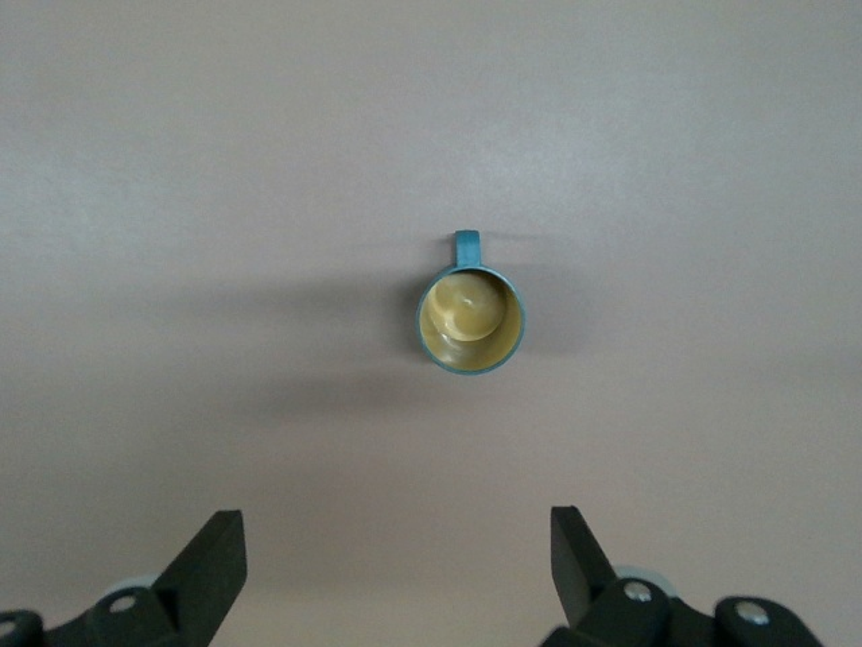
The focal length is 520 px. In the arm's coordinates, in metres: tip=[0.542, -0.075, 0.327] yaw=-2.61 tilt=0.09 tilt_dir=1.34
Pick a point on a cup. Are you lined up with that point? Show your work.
Cup: at (472, 317)
Spot straight below the gripper: (440, 328)
Gap right in the picture ~ 0.029 m
Gap up in the picture ~ 0.010 m
Picture right, in the arm's axes = (cos(yaw), sin(yaw)) = (cos(-2.61), sin(-2.61)) = (-0.862, -0.507)
Picture up, in the arm's axes = (-sin(yaw), cos(yaw)) = (0.507, -0.862)
Move = gap right * picture right + gap up * picture up = 0.029 * (-0.862, -0.507) + 0.010 * (0.507, -0.862) = (-0.020, -0.023) m
Target = tip + move = (0.542, -0.075) + (-0.020, -0.023) = (0.522, -0.098) m
Distance to move = sqrt((-0.020)**2 + (-0.023)**2) = 0.030 m
Lined up (within 0.02 m)? 0.030 >= 0.02, so no
